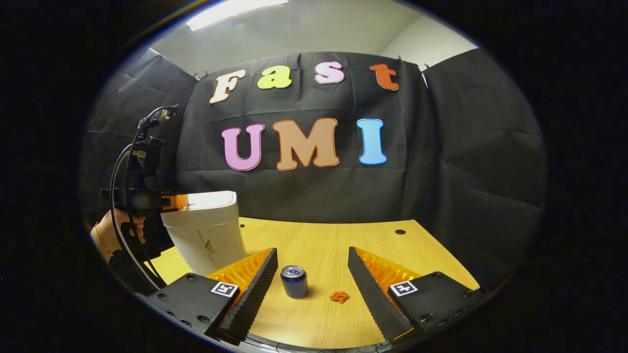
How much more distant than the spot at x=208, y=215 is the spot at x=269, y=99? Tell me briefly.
Around 53.1 centimeters deeper.
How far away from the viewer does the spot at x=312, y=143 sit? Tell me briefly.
Around 86.8 centimeters.
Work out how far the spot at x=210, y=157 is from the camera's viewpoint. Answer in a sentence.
It's 92.3 centimeters away.
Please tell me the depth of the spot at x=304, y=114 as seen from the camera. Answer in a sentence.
It's 83.2 centimeters away.
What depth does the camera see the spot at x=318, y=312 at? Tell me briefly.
28.9 centimeters, roughly.
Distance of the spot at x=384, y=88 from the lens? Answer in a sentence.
It's roughly 75.5 centimeters from the lens.
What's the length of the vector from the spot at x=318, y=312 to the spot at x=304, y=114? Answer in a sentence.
I get 99.9 centimeters.
